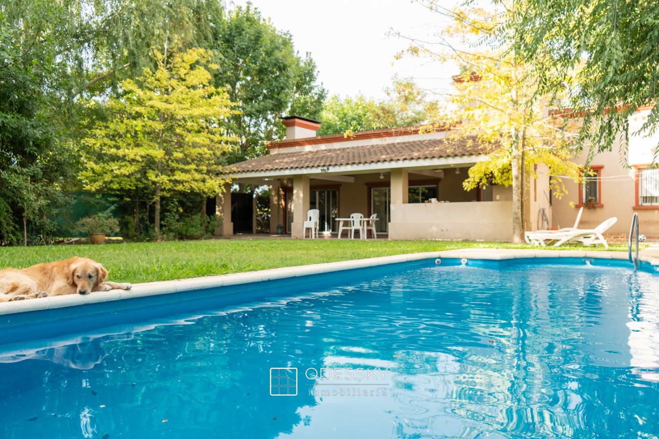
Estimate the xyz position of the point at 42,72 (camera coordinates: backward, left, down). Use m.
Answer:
(-11.95, 7.33, -3.76)

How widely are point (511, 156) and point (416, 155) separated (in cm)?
337

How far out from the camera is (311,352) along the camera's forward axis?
363cm

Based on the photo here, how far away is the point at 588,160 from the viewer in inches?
214

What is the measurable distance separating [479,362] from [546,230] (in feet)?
31.5

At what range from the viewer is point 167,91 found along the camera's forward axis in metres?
14.9

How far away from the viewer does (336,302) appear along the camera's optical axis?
18.7 ft

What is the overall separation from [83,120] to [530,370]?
18482 mm

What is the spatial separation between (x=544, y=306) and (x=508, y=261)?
377 centimetres

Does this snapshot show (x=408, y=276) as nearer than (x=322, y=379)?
No

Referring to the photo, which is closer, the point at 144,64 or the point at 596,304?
the point at 596,304

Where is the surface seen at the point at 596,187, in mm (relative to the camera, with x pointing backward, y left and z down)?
(-15086, -8595, -1020)

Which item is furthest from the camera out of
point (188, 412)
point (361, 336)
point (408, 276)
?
point (408, 276)

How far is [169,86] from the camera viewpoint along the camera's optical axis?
13766mm

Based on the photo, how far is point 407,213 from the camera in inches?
586

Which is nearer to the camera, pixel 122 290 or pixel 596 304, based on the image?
pixel 122 290

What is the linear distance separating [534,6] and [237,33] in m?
23.0

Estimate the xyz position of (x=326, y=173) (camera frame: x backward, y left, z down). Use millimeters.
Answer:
(-15734, 93, -1561)

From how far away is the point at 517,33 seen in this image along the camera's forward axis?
5516 mm

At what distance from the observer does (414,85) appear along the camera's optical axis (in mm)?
12180

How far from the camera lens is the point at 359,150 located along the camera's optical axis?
17.7 metres

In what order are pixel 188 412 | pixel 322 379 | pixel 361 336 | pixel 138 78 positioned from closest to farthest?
pixel 188 412, pixel 322 379, pixel 361 336, pixel 138 78

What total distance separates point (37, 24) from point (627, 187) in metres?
17.4
